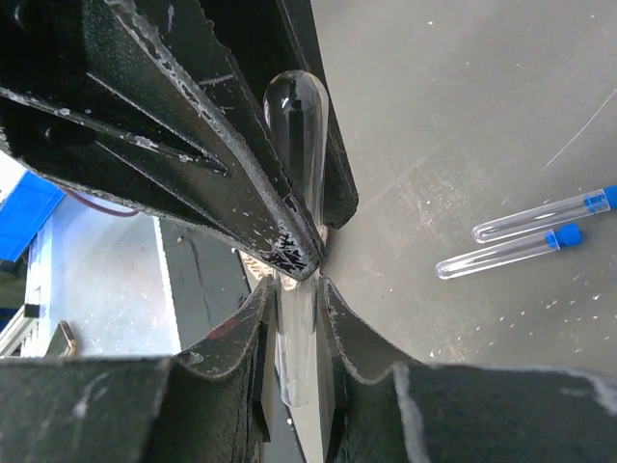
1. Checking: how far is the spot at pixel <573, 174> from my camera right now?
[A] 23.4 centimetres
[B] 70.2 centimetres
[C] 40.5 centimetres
A
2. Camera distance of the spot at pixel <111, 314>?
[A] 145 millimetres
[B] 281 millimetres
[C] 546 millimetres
C
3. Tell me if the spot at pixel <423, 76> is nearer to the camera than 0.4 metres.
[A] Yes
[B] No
A
